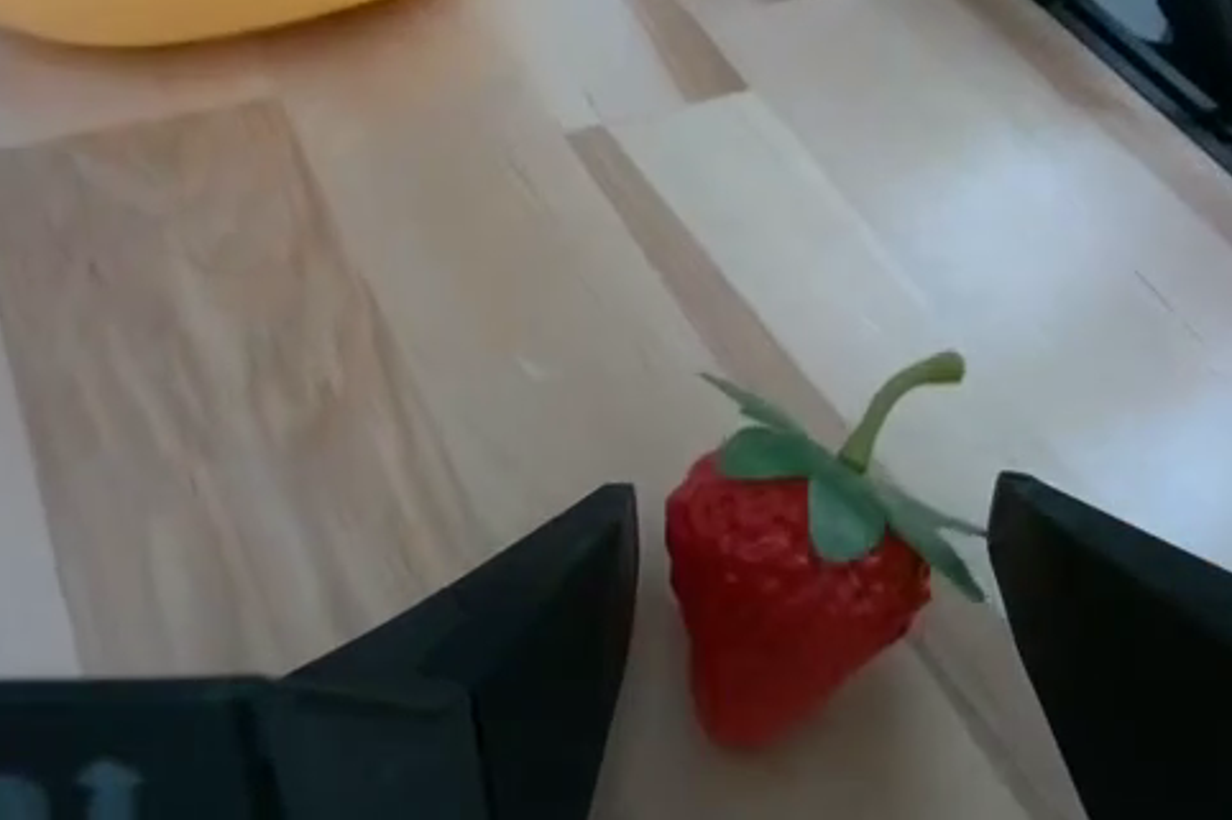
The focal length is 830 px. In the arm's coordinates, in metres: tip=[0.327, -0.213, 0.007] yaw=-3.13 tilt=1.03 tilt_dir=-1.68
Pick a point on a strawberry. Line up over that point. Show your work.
Strawberry: pixel (788, 593)
Spot straight below the gripper: (810, 516)
Offset right in the image ≈ -0.006 m
Offset up in the image ≈ -0.016 m
Image right, in the arm's axes = (cos(yaw), sin(yaw)) = (cos(-3.13), sin(-3.13)) = (-1.000, -0.012)
Image up, in the arm's axes = (-sin(yaw), cos(yaw)) = (0.012, -1.000)
Move = offset right · image right + offset up · image up = -0.006 · (-1.000, -0.012) + (-0.016) · (0.012, -1.000) = (0.006, 0.016) m
Target = tip + move = (0.327, -0.213) + (0.006, 0.016) = (0.333, -0.197) m
Length of the move = √(0.006² + 0.016²) = 0.017 m
Lined up already (within 0.02 m)? 0.017 < 0.02, so yes
